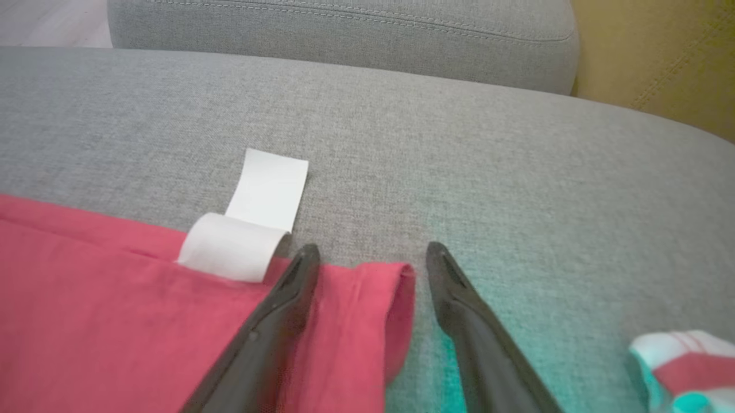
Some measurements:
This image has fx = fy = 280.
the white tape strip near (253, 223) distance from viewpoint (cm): 10
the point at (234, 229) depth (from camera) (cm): 9
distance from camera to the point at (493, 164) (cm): 14
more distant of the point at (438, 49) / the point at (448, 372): point at (438, 49)
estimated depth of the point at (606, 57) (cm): 30
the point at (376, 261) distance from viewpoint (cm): 10
